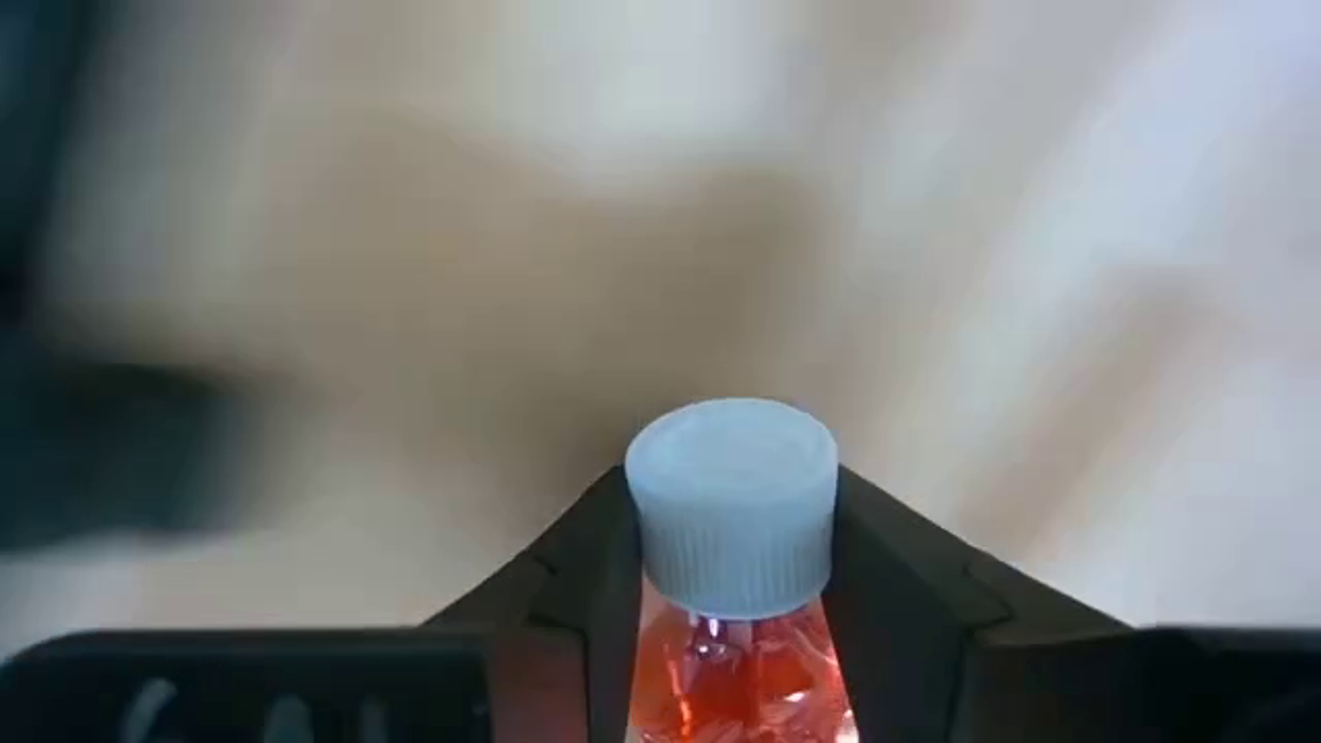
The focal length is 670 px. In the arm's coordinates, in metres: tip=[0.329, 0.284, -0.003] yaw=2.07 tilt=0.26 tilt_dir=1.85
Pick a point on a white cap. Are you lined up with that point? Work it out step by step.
White cap: pixel (733, 496)
Where the gripper would land: (727, 487)
Gap right in the picture ≈ -0.008 m
Gap up in the picture ≈ 0.012 m
Picture right, in the arm's axes = (cos(yaw), sin(yaw)) = (cos(2.07), sin(2.07)) = (-0.479, 0.878)
Picture up, in the arm's axes = (-sin(yaw), cos(yaw)) = (-0.878, -0.479)
Move = gap right * picture right + gap up * picture up = -0.008 * (-0.479, 0.878) + 0.012 * (-0.878, -0.479) = (-0.007, -0.013) m
Goal = tip + move = (0.329, 0.284) + (-0.007, -0.013) = (0.322, 0.271) m
Length of the move = sqrt((-0.007)^2 + (-0.013)^2) = 0.015 m
Lined up (within 0.02 m)? 0.015 < 0.02, so yes
